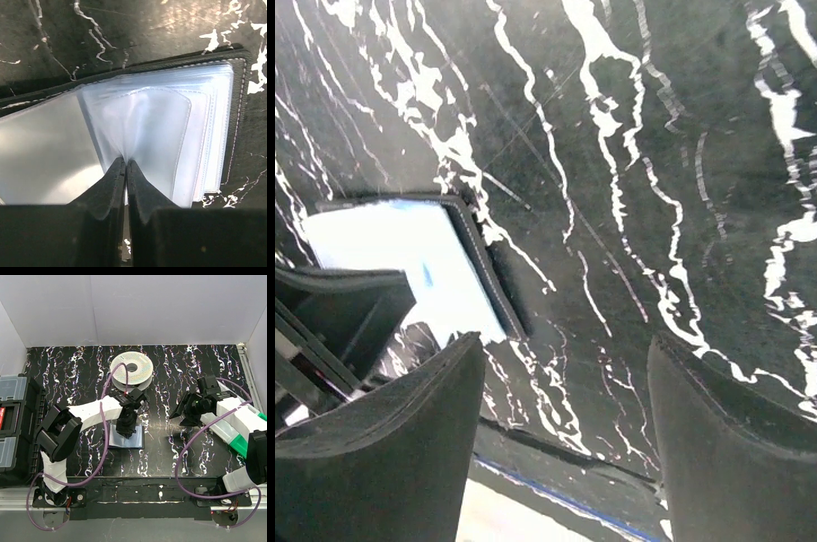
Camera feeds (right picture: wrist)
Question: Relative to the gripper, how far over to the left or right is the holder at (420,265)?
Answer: My estimate is 0.093 m left.

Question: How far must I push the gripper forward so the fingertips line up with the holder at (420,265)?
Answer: Something like 0.126 m.

